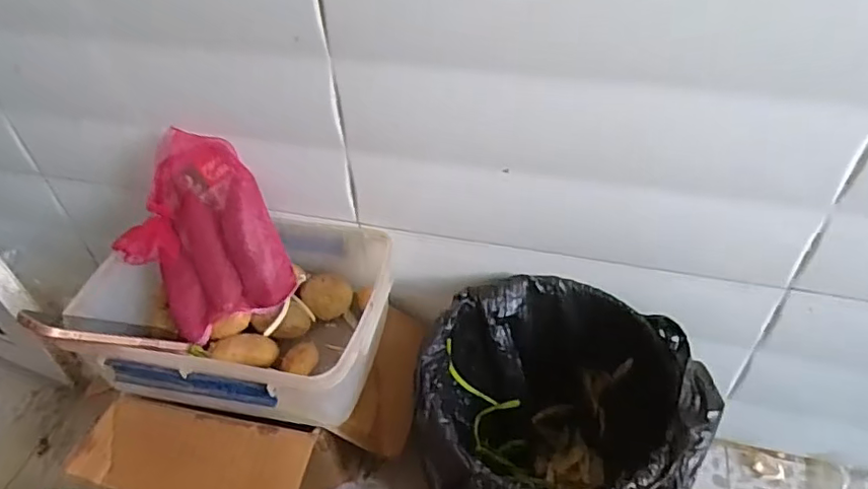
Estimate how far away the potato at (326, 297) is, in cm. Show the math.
Opposite edges: (298, 295), (353, 295)
Real size ≈ 6.5 cm
Size in pixels = 353 − 298 = 55 px
Focal length ≈ 580 px
Depth = focal length × real size ÷ size in pixels = 580 × 6.5 ÷ 55 = 68.5 cm
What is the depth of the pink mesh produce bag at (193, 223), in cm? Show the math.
Opposite edges: (164, 137), (288, 297)
Real size ≈ 22.4 cm
Size in pixels = √((288 − 164)² + (297 − 137)²) = 202 px
Depth = focal length × real size ÷ size in pixels = 580 × 22.4 ÷ 202 = 64.3 cm
